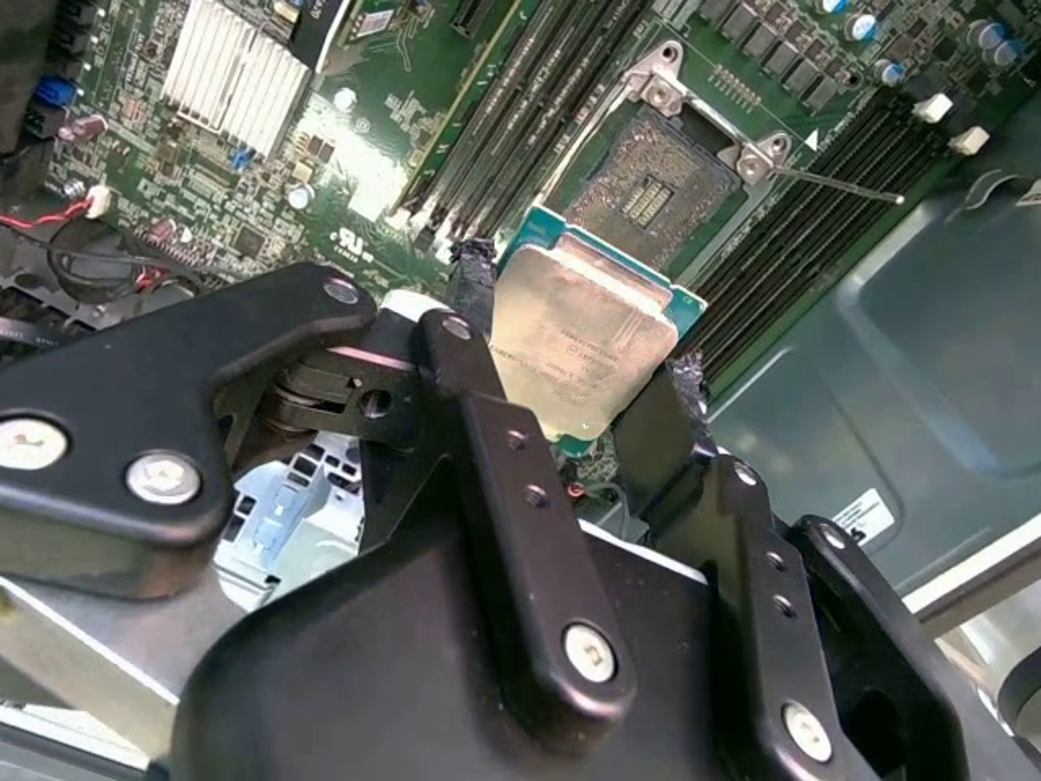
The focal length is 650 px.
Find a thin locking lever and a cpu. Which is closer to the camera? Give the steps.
Thin locking lever: at (846, 186), depth ~ 25.5 cm
Cpu: at (578, 334), depth ~ 14.4 cm
Compare the depths: 14.4 < 25.5
Answer: cpu
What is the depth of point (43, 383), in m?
0.063
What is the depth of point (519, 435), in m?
0.087
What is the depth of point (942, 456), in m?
0.196
